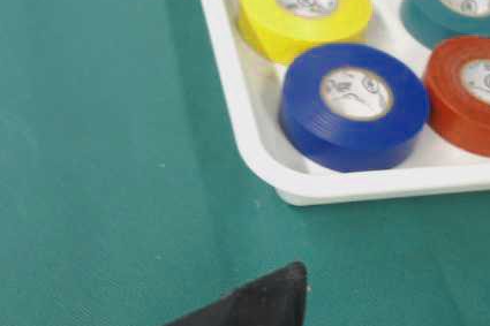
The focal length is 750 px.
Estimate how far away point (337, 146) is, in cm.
35.4
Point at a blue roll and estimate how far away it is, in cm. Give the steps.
Pixel: (354, 104)
Endpoints: (280, 107), (428, 107)
Size in pixels = 428 - 280 = 148 px
Real size ~ 7.4 cm
Distance from the camera = focal length * real size / size in pixels = 750 * 7.4 / 148 = 37.5 cm
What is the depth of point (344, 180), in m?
0.313
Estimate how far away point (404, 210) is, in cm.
36.5
